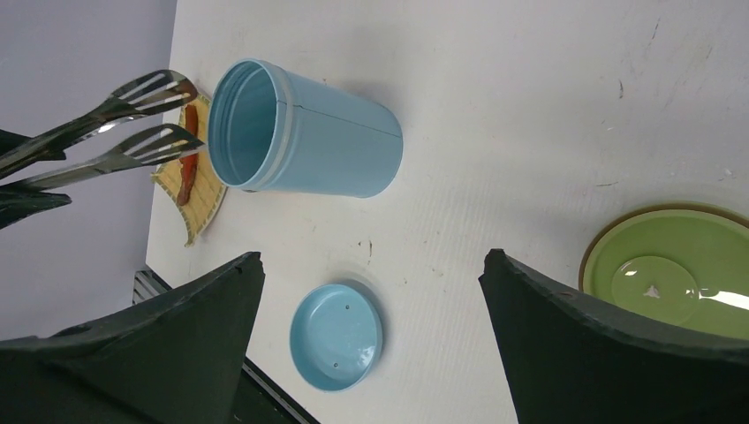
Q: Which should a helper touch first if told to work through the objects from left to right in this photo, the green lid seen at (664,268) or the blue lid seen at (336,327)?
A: the blue lid
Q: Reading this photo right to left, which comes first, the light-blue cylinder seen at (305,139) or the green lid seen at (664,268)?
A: the green lid
